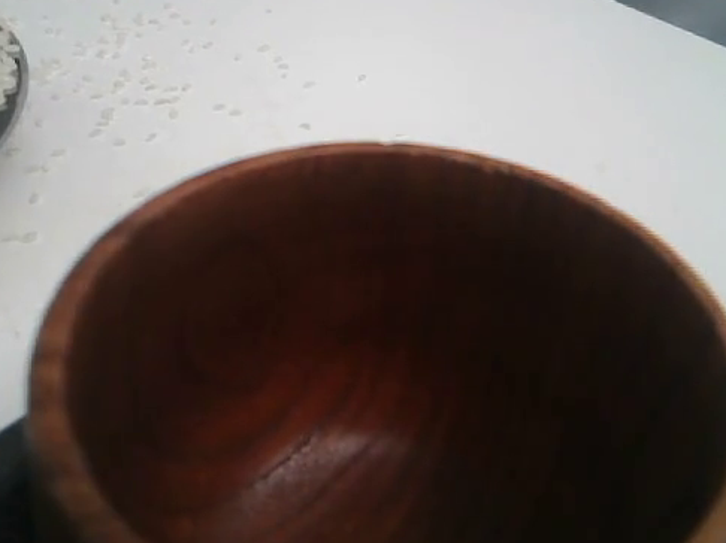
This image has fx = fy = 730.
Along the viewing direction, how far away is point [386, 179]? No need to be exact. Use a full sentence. Point [386, 179] sits 11 cm from the camera.
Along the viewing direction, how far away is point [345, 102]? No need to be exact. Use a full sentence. Point [345, 102] sits 29 cm from the camera.
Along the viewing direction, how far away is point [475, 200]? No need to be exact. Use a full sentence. Point [475, 200] sits 11 cm from the camera.
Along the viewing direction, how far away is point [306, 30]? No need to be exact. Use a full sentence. Point [306, 30] sits 33 cm from the camera.
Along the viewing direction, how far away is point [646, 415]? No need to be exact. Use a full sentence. Point [646, 415] sits 10 cm from the camera.
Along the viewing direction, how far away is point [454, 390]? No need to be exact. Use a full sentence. Point [454, 390] sits 13 cm from the camera.
